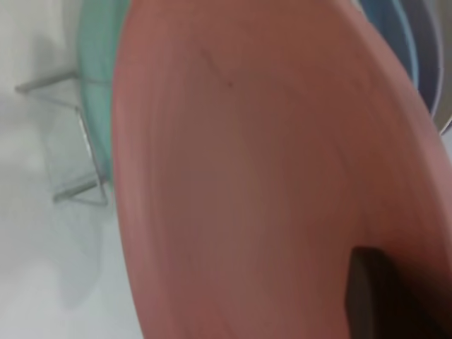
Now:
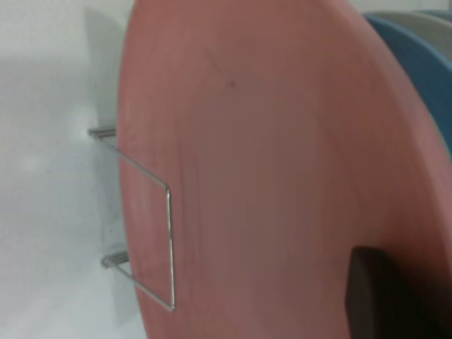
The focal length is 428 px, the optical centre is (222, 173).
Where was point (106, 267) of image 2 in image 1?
[58, 201]
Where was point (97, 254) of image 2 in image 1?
[46, 193]
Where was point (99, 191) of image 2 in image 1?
[36, 138]
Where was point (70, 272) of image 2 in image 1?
[28, 210]
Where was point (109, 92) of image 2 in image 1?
[26, 51]
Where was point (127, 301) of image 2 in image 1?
[84, 229]
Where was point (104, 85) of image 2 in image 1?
[21, 46]
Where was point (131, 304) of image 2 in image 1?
[88, 231]
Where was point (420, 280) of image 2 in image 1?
on the gripper
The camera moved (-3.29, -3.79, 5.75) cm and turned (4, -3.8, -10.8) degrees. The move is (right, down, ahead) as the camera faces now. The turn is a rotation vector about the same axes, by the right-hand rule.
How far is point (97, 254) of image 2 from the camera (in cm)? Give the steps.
Same point in image 1: (46, 193)
Lens distortion: small
With the camera's turn undone = (46, 193) rotated by (-4, 3.8, 10.8) degrees = (74, 192)
Parallax in y = 192 - 254 = -62 px
Pixels from centre = 192 - 173 = 19 px
Depth = (focal length * move down - pixels from centre * move ahead) / parallax = (428 * (-3.79) - 19 * 5.75) / (-62) = (-1622.12 - 109.25) / (-62) = -1731.37 / (-62) = 27.9 cm
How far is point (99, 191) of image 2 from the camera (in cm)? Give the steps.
Same point in image 1: (36, 138)
Lens distortion: small
With the camera's turn undone = (36, 138) rotated by (-4, 3.8, 10.8) degrees = (76, 138)
Parallax in y = 138 - 191 = -53 px
Pixels from centre = 138 - 173 = -35 px
Depth = (focal length * move down - pixels from centre * move ahead) / parallax = (428 * (-3.79) - (-35) * 5.75) / (-53) = (-1622.12 - (-201.25)) / (-53) = -1420.87 / (-53) = 26.8 cm
